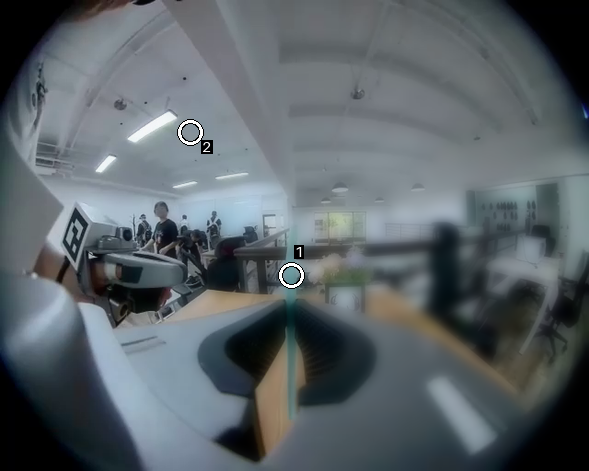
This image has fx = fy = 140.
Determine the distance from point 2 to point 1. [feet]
14.5 ft.
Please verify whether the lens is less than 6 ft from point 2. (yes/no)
No.
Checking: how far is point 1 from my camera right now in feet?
0.3 ft.
